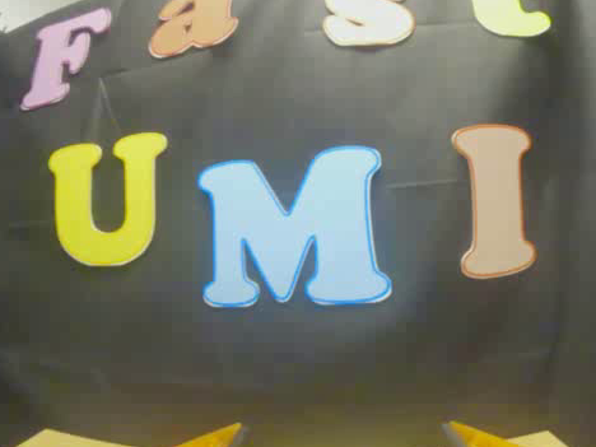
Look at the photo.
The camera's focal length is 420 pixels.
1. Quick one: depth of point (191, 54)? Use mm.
It's about 854 mm away.
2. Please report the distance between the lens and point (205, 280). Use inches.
Roughly 30.3 in from the viewpoint.
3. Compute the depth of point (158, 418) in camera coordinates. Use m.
The camera is 0.753 m from point (158, 418).
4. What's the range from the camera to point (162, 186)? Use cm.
About 80.9 cm from the camera.
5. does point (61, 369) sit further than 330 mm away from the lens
yes
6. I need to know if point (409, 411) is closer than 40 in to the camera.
yes
